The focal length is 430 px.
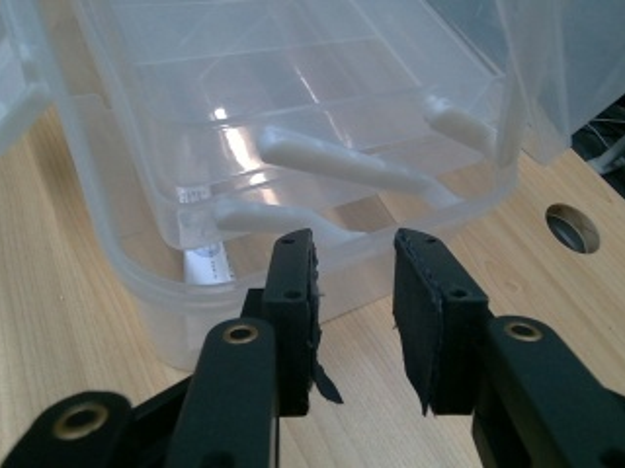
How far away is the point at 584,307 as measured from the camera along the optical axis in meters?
0.298

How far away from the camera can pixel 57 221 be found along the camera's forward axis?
0.795ft

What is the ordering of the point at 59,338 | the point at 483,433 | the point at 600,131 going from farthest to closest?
the point at 600,131 > the point at 59,338 > the point at 483,433

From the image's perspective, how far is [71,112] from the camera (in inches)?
6.33

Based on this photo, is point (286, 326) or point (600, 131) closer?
point (286, 326)

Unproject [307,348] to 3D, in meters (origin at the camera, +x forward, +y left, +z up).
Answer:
(0.078, 0.001, -0.021)

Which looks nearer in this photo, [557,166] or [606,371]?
[606,371]

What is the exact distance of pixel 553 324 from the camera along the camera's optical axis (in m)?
0.283

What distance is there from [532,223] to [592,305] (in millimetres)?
74

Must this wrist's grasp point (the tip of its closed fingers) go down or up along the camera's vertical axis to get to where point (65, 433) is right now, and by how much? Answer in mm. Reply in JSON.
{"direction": "down", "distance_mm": 17}

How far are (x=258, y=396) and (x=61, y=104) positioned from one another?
0.513ft

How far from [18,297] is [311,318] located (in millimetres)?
199

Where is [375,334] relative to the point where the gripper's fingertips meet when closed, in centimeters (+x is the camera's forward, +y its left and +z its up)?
(13.7, -2.7, -5.1)

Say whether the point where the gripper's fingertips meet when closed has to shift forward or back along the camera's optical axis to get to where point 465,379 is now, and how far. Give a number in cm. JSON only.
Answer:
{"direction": "back", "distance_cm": 3.4}

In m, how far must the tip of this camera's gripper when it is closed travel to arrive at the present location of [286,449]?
0.135

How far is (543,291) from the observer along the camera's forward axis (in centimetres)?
29.7

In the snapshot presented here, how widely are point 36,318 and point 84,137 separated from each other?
108mm

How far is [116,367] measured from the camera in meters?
0.208

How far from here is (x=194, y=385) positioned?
0.060 m

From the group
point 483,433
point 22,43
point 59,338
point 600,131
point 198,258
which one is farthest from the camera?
point 600,131

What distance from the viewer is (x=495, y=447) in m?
0.069

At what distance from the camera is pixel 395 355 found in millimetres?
245

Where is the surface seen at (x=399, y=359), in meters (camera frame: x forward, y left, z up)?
(0.244, -0.050, -0.073)

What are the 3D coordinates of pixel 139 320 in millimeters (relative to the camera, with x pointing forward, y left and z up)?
(222, 90, -46)

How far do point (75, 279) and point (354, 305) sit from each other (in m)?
0.153

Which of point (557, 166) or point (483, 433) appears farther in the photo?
point (557, 166)

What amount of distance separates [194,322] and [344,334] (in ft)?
0.350
